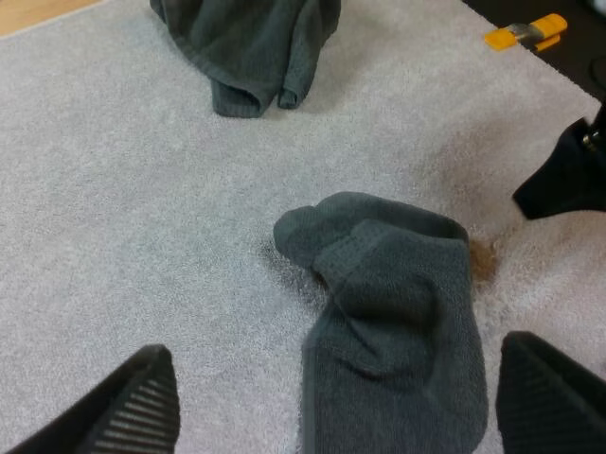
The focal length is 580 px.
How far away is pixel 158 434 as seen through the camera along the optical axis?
0.093 metres

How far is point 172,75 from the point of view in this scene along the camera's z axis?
1.824 ft

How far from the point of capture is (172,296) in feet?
1.418

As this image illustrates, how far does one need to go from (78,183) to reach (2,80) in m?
0.137

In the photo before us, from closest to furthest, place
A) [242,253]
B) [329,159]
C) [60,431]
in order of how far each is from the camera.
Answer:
1. [60,431]
2. [242,253]
3. [329,159]

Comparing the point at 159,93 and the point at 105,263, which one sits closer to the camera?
the point at 105,263

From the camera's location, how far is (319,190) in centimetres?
50.8

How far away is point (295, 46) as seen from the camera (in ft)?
1.834

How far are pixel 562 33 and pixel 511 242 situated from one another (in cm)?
33.8

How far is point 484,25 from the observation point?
676mm

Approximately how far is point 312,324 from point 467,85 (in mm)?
330

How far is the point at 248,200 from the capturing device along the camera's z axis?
1.609 feet

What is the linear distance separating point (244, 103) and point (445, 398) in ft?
1.040

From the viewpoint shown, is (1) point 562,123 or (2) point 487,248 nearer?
(2) point 487,248

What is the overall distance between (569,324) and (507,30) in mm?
368

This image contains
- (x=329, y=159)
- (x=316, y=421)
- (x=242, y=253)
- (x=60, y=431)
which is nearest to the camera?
(x=60, y=431)

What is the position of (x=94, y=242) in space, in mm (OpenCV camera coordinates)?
(-171, 4, 447)

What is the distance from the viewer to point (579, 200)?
0.327 meters

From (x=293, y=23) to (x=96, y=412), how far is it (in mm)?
541

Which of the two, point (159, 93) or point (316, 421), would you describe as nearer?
point (316, 421)

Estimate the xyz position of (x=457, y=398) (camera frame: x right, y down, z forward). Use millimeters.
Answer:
(101, 116, 415)

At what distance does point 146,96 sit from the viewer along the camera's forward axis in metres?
0.536

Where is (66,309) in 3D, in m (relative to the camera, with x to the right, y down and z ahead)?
(-0.178, 0.052, 0.414)
